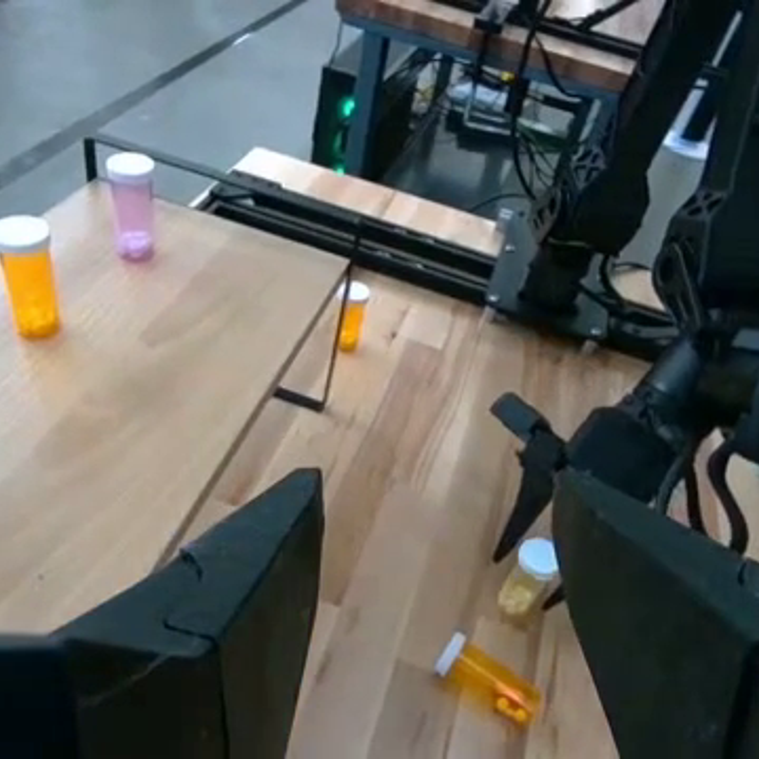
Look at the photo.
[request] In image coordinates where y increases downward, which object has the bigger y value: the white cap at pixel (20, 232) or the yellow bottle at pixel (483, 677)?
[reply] the yellow bottle
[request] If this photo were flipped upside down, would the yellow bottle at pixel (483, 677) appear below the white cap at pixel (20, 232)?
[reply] no
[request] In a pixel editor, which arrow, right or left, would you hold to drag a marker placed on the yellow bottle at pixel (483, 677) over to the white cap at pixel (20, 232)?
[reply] left
